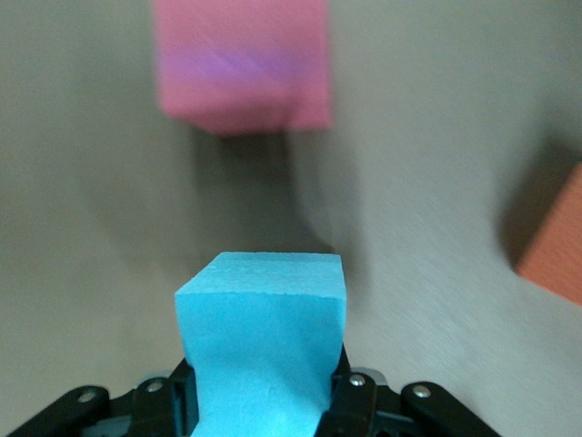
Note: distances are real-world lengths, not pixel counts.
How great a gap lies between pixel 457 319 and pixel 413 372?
36 mm

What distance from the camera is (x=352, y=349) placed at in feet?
0.603

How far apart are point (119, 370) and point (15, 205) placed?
0.111m

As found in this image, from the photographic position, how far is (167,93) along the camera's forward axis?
0.123 metres

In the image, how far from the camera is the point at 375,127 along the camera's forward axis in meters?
0.172

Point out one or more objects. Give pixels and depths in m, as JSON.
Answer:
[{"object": "light blue foam cube", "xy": [264, 341], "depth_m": 0.117}]

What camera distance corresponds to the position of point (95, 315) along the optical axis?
0.651 ft

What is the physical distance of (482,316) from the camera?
175 mm

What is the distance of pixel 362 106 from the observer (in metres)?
0.172

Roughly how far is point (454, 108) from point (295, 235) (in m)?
0.099

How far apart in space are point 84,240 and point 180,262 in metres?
0.057

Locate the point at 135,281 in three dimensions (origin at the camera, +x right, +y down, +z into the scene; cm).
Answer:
(-8.7, 3.4, 19.4)

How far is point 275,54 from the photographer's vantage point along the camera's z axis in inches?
4.64

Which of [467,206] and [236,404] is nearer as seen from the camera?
[236,404]

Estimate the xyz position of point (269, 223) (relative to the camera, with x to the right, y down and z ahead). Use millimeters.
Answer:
(-12, 2, 182)

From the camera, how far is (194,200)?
0.186 meters

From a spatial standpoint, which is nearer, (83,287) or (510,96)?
(510,96)
